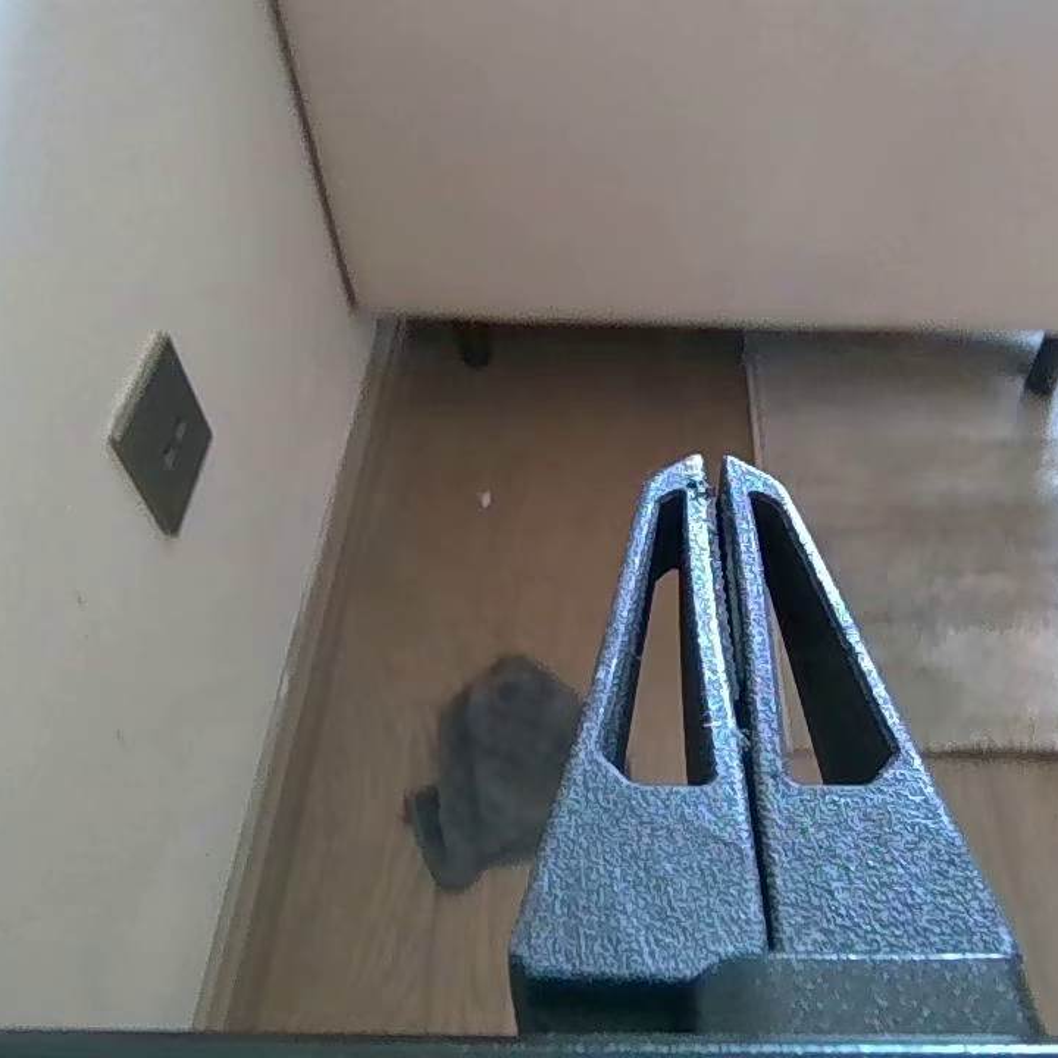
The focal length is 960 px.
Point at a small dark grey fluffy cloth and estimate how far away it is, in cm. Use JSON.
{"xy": [515, 714], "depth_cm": 83.4}
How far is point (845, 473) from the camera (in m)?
1.00
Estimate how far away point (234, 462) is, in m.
0.65
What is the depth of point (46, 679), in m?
0.44
